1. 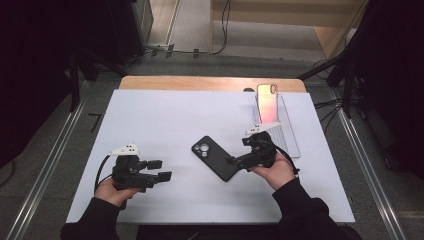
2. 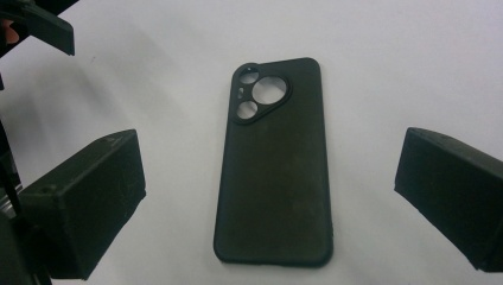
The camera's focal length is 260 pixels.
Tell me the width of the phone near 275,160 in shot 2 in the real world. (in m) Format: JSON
{"result_m": 0.076}

